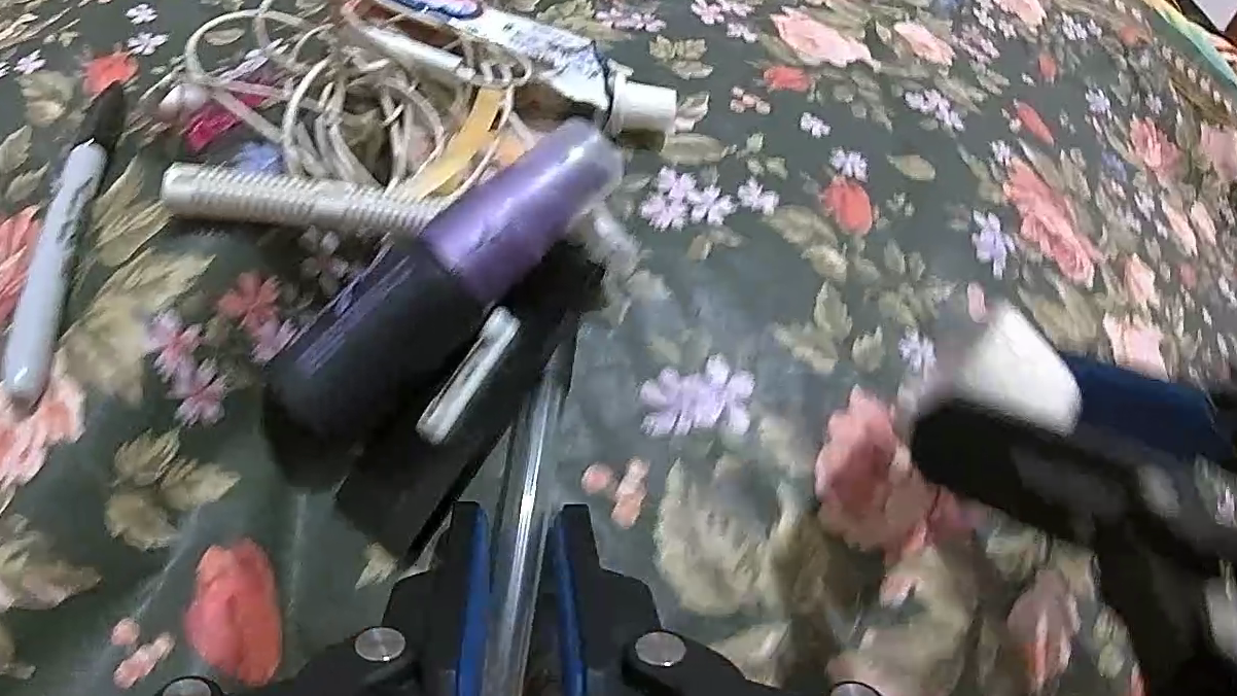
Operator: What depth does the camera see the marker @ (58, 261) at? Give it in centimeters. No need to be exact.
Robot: 11 centimeters.
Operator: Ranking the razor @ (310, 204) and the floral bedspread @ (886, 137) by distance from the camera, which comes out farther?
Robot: The floral bedspread.
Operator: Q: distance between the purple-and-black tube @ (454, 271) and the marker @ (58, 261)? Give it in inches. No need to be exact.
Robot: 4 inches.
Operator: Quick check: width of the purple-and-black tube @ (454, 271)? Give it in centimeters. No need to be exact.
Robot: 2 centimeters.
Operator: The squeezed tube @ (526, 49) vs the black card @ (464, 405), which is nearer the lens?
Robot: The black card.
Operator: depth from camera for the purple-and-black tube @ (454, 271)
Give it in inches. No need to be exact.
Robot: 5 inches.
